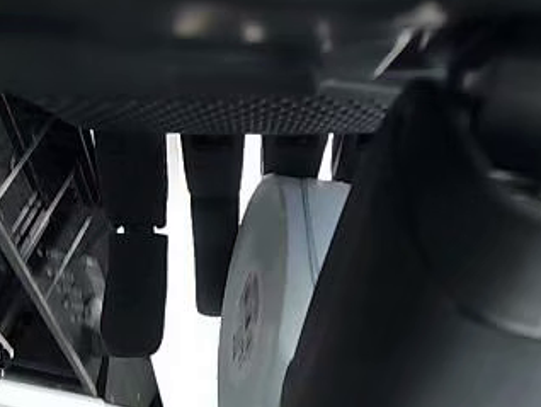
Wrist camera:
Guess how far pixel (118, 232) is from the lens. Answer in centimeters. 14.9 centimeters
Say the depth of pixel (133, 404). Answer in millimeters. 644 millimeters
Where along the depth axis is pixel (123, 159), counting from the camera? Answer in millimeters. 134 millimeters
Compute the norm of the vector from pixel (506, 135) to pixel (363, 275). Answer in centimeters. 1.8 centimeters
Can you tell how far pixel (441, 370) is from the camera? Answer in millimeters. 45 millimeters
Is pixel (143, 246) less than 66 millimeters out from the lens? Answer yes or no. no
